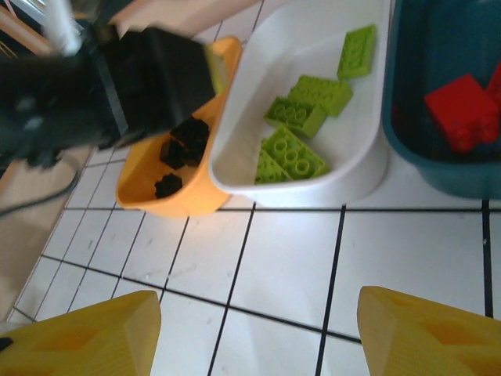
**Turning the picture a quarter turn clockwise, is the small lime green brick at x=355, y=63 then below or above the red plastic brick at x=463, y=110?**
Above.

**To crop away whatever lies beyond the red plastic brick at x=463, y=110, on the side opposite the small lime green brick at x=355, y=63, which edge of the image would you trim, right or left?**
Right.

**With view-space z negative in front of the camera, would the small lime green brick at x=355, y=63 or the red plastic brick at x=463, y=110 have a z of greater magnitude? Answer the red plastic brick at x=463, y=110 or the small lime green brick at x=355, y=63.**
The small lime green brick.

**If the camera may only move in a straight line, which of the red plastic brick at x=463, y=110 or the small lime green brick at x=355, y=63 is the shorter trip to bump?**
The red plastic brick.

